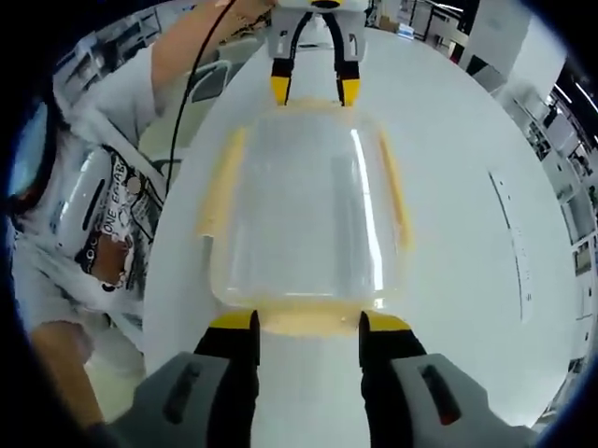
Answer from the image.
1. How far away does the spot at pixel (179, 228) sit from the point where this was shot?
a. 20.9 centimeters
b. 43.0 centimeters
a
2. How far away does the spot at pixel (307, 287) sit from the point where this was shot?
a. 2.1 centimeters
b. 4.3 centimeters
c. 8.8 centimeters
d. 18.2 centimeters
d
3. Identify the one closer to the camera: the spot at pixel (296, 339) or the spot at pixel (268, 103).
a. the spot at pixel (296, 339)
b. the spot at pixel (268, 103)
a
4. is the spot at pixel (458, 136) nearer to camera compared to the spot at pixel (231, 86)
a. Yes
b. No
a
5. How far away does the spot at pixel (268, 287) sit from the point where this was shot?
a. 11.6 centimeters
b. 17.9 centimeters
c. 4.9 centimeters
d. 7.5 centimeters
b
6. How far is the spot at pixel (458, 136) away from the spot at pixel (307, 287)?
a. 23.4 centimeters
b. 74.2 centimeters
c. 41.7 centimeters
c
